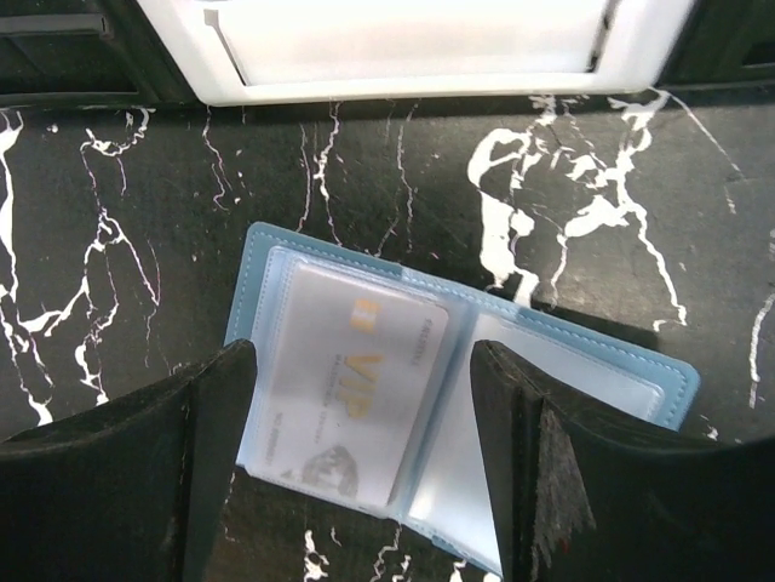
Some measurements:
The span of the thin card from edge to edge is 0.06 m.
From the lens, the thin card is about 0.17 m away.
